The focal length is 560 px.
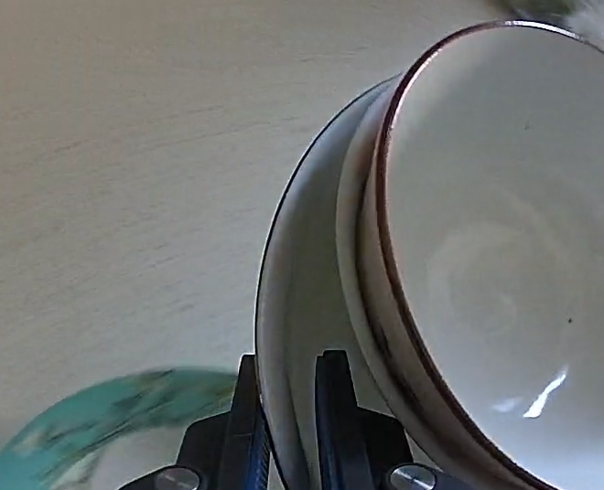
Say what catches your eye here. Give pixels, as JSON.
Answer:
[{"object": "white plate", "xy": [301, 281]}]

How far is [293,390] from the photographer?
0.364 ft

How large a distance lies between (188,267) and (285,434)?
20.4cm

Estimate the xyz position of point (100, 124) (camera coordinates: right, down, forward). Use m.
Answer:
(-0.122, -0.072, 0.322)

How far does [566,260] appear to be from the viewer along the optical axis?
0.17 meters

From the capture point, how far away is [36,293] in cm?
27.3

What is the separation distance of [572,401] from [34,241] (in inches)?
10.53

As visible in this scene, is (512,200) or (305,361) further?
(512,200)

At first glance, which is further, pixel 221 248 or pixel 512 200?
pixel 221 248

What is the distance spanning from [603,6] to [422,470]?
1.408 feet

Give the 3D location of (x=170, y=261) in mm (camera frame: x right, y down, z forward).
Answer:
(-71, 9, 300)

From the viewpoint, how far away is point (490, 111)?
152mm

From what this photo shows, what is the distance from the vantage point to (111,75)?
337mm

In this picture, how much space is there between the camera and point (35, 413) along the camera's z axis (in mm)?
250

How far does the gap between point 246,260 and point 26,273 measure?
0.399 feet

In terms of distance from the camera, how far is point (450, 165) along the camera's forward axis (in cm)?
15.6

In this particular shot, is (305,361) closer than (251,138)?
Yes

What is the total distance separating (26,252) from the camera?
0.921 feet
